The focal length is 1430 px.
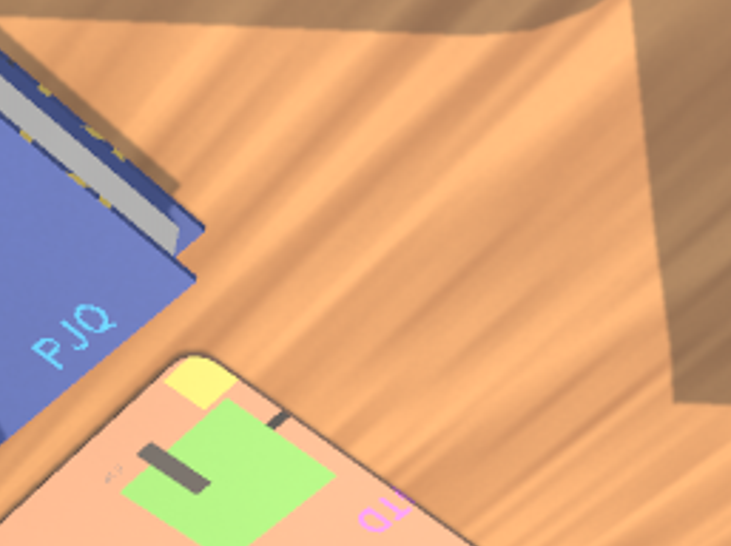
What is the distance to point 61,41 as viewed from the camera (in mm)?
129

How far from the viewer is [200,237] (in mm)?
140

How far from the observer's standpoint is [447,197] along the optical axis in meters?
0.138

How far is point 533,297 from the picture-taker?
0.144 meters

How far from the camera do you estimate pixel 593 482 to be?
0.516ft

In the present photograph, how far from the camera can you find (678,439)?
0.154 meters

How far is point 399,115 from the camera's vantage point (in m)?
0.133
